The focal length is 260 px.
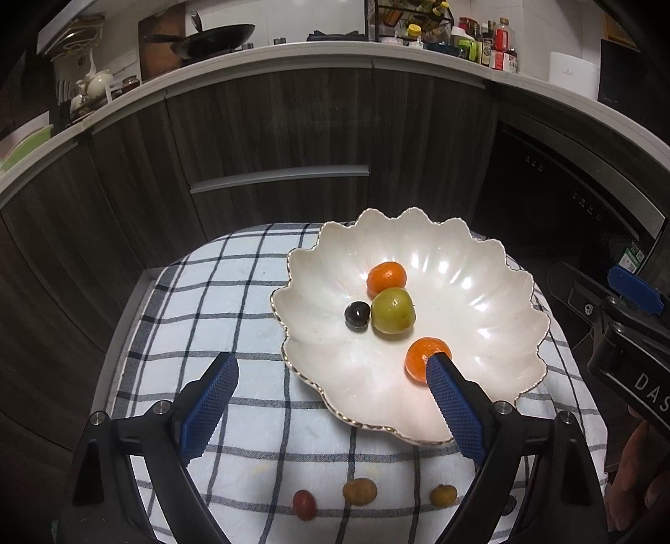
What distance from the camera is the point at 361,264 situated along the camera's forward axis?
0.324 meters

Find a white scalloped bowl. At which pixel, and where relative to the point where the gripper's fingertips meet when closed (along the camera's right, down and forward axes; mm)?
[494,335], offset (186, 23, 117)

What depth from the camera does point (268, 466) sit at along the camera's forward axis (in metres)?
0.183

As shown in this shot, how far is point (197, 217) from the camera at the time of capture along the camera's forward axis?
2.635ft

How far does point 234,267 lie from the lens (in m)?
0.352

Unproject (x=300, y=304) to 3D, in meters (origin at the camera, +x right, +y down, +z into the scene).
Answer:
(-0.031, 0.020, 0.262)

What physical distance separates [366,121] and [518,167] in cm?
45.6

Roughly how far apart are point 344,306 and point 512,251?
644mm

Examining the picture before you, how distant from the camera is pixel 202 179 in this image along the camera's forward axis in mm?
705

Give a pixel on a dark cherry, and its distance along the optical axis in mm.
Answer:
(357, 315), 264 mm

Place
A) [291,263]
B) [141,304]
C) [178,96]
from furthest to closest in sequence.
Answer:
[141,304] → [178,96] → [291,263]

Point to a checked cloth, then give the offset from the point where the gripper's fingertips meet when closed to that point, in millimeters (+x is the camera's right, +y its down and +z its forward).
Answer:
(201, 301), offset (-171, -12, 178)

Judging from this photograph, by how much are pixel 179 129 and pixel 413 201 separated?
31.52 inches

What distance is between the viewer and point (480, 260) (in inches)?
11.38

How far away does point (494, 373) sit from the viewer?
0.702ft

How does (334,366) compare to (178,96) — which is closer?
(334,366)

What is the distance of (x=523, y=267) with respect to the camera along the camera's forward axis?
59.1cm

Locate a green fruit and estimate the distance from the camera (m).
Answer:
[392, 311], 0.241 m

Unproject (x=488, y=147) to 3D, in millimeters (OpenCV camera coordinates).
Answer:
(510, -447, 634)

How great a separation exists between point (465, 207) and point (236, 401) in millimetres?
954

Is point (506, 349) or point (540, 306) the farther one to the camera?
point (540, 306)
